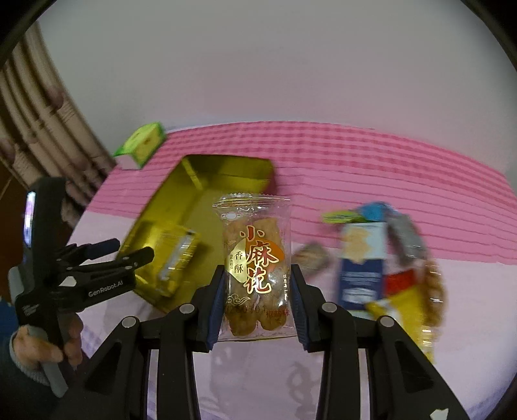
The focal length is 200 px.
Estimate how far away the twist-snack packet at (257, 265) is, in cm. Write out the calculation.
Physical size ≈ 3.6 cm
Endpoints: (225, 267), (290, 264)
Size in pixels = √((290 - 225)² + (267 - 264)²) = 65 px
Depth = focal length × physical size / size in pixels = 200 × 3.6 / 65 = 11.1 cm
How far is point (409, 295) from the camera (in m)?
0.15
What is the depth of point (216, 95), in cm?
39.5
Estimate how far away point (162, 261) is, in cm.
23.9
